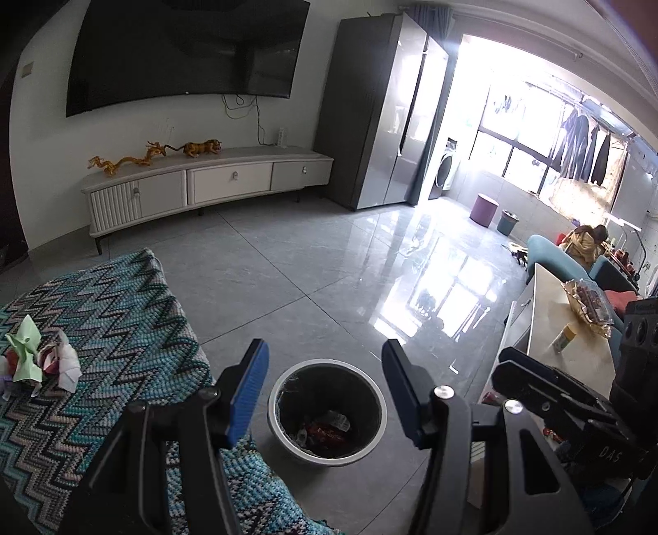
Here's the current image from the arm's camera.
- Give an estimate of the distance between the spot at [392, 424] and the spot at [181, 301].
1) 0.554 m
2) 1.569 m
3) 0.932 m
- 3
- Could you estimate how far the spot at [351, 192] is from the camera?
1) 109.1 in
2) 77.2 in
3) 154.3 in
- 2
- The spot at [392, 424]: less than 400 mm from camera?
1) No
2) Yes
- 1
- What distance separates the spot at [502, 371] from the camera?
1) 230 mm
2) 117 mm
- 2
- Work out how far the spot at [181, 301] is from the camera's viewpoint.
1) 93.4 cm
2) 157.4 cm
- 1
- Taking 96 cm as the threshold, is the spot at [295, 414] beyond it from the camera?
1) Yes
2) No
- 2
